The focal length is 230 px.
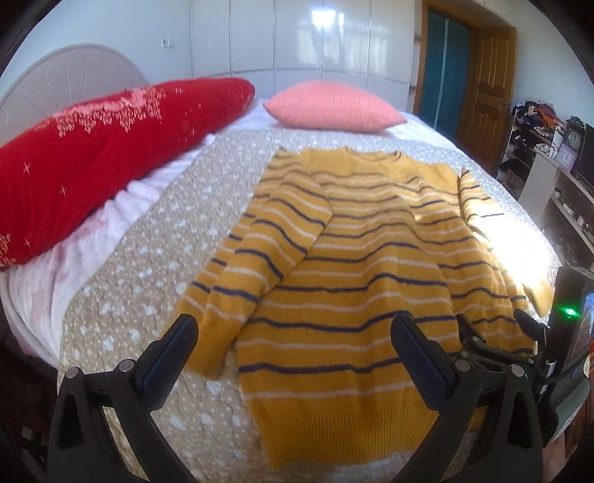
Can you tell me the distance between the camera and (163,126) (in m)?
0.392

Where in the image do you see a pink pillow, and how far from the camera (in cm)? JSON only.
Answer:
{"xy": [334, 106], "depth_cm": 54.4}

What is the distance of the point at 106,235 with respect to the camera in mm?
285

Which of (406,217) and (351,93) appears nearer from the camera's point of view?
(406,217)

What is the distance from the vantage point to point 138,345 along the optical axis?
155mm

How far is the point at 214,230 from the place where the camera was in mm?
283

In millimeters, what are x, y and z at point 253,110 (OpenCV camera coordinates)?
(-204, -682, 963)

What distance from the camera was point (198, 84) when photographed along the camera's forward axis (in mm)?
532

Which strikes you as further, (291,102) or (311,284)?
(291,102)

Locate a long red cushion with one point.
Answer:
(93, 164)

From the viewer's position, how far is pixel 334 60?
4.919 ft

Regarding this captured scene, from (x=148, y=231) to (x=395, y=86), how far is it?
2.293 metres

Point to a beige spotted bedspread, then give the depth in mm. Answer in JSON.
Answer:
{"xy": [149, 268], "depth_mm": 226}

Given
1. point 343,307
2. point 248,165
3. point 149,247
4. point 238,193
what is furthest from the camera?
point 248,165

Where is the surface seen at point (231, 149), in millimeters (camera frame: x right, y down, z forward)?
(-150, -234, 491)

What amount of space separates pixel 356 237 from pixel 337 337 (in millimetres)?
128

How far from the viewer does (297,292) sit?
0.675 feet

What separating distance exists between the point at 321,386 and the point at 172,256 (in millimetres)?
214

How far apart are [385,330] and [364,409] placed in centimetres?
6.4

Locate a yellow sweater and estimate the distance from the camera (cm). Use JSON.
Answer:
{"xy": [356, 268], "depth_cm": 22.6}

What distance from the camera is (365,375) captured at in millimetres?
142
